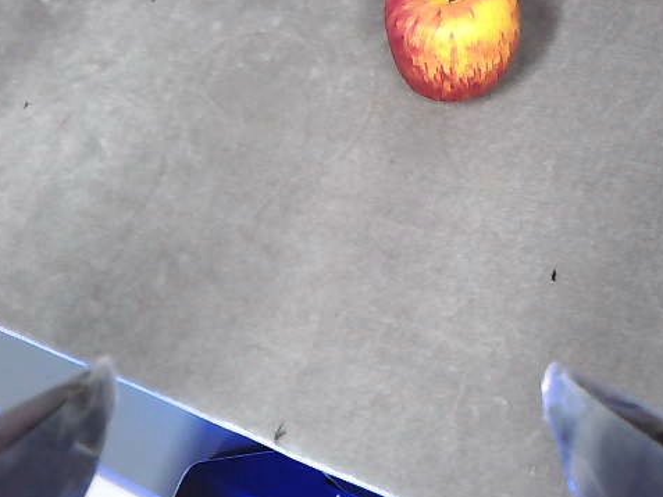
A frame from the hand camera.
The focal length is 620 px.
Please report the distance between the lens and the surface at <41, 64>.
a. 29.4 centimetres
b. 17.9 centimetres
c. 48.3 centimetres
c. 48.3 centimetres
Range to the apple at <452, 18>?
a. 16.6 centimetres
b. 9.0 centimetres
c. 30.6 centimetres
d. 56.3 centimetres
c. 30.6 centimetres
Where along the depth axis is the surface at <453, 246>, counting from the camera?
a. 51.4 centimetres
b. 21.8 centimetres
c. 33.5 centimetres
c. 33.5 centimetres
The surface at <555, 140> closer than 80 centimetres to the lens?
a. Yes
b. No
a. Yes
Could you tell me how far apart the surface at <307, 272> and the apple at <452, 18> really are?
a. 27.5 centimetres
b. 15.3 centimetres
b. 15.3 centimetres
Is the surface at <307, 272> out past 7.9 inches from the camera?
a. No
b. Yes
b. Yes
